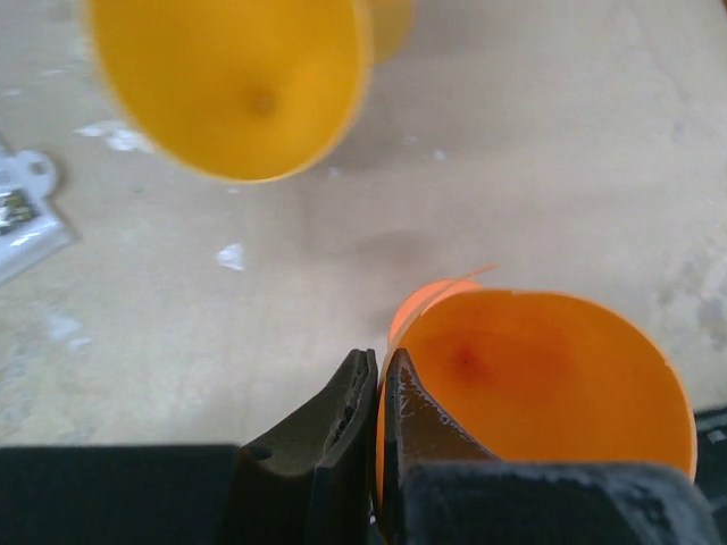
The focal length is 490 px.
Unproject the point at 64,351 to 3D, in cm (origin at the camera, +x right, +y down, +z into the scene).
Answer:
(-18.4, 4.9, 31.7)

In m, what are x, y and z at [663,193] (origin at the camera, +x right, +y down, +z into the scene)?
(0.230, -0.060, 0.352)

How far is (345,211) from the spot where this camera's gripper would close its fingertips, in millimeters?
190

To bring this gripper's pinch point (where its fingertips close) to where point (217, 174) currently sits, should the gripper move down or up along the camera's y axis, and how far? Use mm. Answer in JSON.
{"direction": "up", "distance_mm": 57}

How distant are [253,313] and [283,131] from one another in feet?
0.44

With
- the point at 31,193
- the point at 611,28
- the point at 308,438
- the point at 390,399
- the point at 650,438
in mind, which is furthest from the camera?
the point at 611,28

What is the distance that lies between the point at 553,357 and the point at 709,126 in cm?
31.6

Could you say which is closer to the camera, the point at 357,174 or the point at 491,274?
the point at 357,174

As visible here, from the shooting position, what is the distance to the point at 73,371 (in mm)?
319

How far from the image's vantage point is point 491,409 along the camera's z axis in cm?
16.2

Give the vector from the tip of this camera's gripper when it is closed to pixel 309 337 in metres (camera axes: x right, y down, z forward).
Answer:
(-0.042, 0.018, 0.187)

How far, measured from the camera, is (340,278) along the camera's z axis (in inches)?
13.04

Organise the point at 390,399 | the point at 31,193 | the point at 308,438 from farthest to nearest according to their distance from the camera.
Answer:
the point at 31,193, the point at 390,399, the point at 308,438

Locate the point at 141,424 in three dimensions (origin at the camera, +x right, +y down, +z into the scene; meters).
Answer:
(-0.144, 0.099, 0.330)

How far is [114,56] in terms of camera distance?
150 millimetres

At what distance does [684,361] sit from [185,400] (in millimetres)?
384

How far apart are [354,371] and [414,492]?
8.7 centimetres

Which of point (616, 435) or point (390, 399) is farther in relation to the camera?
point (616, 435)

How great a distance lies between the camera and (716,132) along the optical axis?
0.35 metres

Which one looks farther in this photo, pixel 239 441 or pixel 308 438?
pixel 239 441

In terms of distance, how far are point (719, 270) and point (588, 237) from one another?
0.12 m

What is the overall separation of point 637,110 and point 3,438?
0.48 m

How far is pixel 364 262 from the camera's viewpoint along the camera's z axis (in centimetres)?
33.1

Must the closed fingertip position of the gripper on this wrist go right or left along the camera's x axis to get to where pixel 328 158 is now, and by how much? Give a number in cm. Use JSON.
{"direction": "left", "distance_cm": 2.8}

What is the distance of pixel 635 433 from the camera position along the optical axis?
12.8 centimetres

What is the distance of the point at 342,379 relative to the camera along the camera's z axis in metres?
0.11

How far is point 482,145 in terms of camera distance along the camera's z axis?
0.33m
